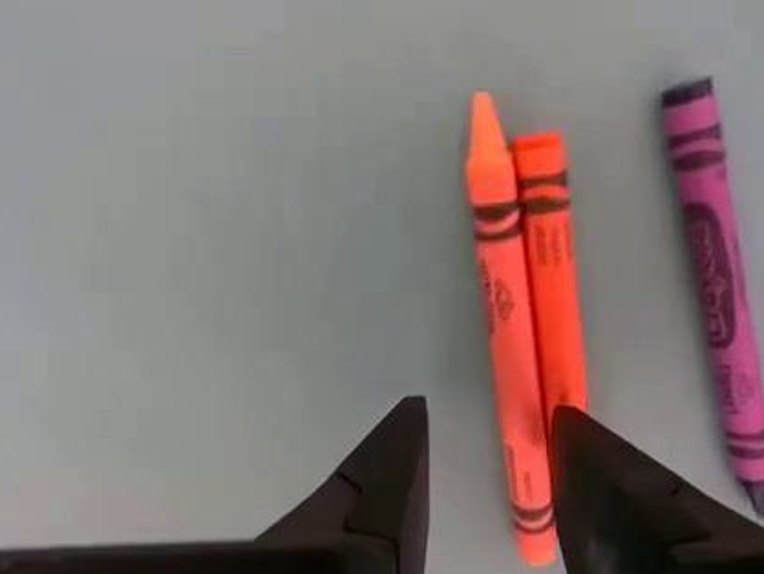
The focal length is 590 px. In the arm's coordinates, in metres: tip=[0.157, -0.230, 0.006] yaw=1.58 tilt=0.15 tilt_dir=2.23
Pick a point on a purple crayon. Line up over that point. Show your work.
Purple crayon: at (719, 284)
Spot straight below the gripper: (487, 412)
Gap right in the picture ≈ 0.040 m
Gap up in the picture ≈ 0.027 m
Picture right, in the arm's axes = (cos(yaw), sin(yaw)) = (cos(1.58), sin(1.58)) = (-0.009, 1.000)
Picture up, in the arm's axes = (-sin(yaw), cos(yaw)) = (-1.000, -0.009)
Move = gap right · picture right + gap up · picture up = 0.040 · (-0.009, 1.000) + 0.027 · (-1.000, -0.009) = (-0.027, 0.040) m
Target = tip + move = (0.157, -0.230) + (-0.027, 0.040) = (0.130, -0.190) m
Length of the move = √((-0.027)² + 0.040²) = 0.048 m
Lined up to begin with (within 0.02 m)? 0.048 ≥ 0.02, so no
